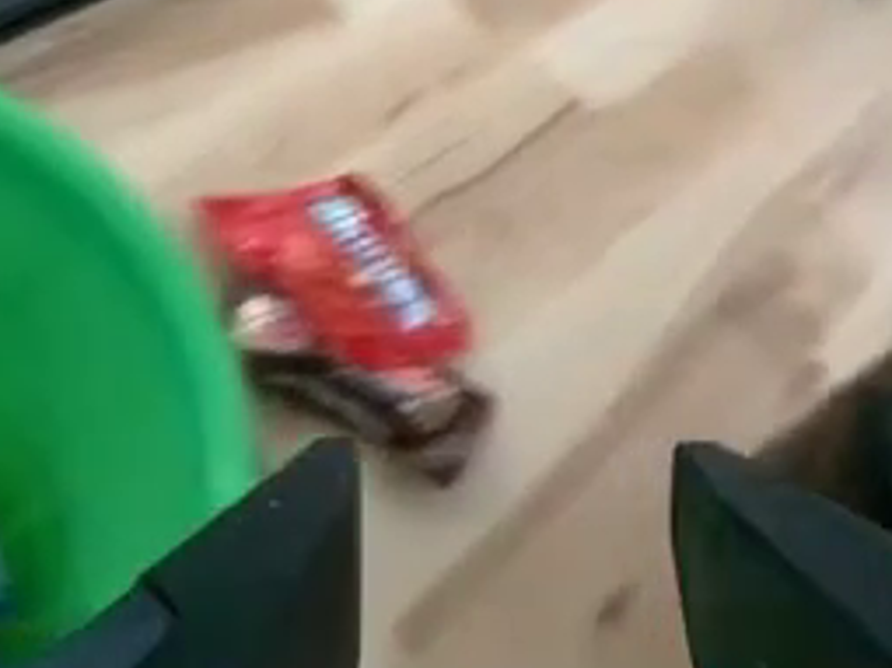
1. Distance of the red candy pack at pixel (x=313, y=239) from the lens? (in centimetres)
Around 38.0 centimetres
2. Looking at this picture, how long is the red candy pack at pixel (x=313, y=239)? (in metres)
Around 0.088 metres
